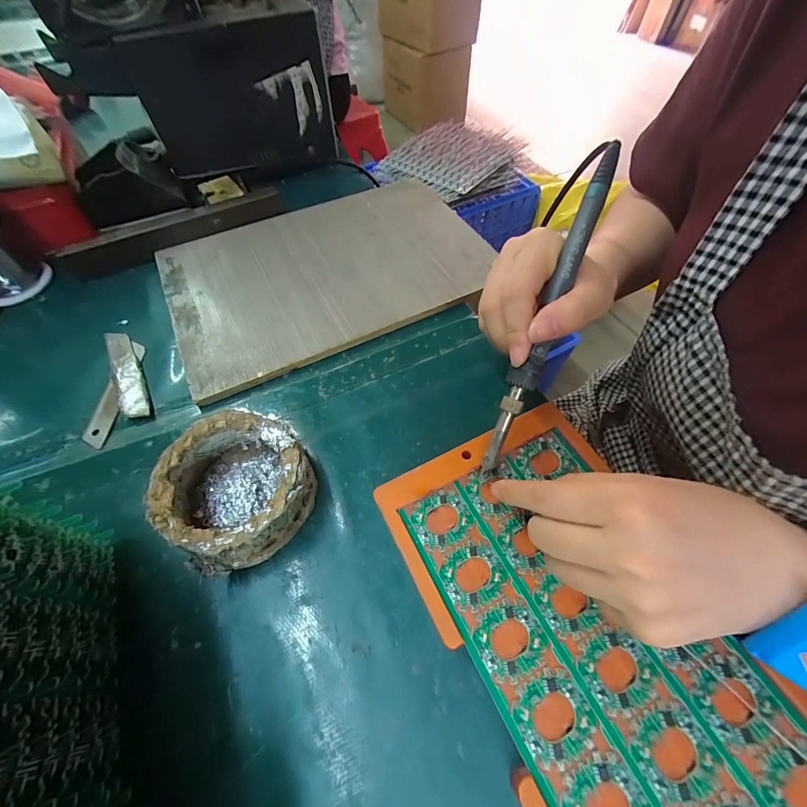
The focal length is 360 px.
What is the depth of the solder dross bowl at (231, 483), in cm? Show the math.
Edges: (171, 544), (289, 426)
True size ≈ 10.4 cm
Size in pixels = sqrt((289 - 171)^2 + (544 - 426)^2) = 167 px
Depth = focal length * true size / size in pixels = 360 * 10.4 / 167 = 22.4 cm
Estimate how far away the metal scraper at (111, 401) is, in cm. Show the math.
Edges: (140, 344), (95, 446)
True size ≈ 8.9 cm
Size in pixels = sqrt((140 - 95)^2 + (446 - 344)^2) = 111 px
Depth = focal length * true size / size in pixels = 360 * 8.9 / 111 = 28.9 cm
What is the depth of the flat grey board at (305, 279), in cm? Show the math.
Edges: (175, 342), (491, 246)
True size ≈ 31.9 cm
Size in pixels = sqrt((491 - 175)^2 + (342 - 246)^2) = 330 px
Depth = focal length * true size / size in pixels = 360 * 31.9 / 330 = 34.8 cm
